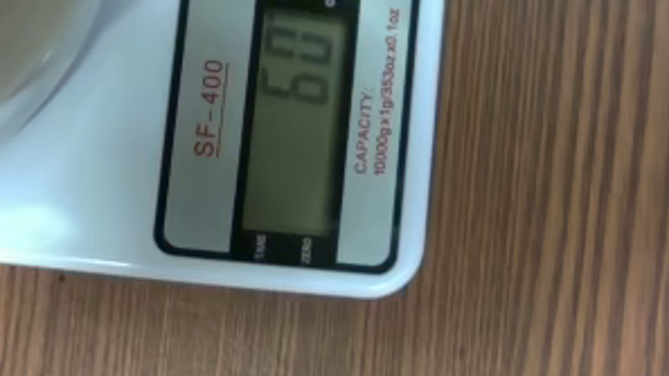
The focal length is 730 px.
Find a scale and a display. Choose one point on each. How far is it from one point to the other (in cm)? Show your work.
Scale: at (219, 158), depth ≈ 16.5 cm
Display: at (296, 140), depth ≈ 16.7 cm
Gap across the image ≈ 1.8 cm
Depth gap = 16.7 - 16.5 = 0.2 cm
Total distance = sqrt(gap across the image^2 + depth gap^2) = sqrt(1.8^2 + 0.2^2) = 1.8 cm
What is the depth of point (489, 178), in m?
0.184
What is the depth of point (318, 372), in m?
0.181
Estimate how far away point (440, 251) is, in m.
0.183
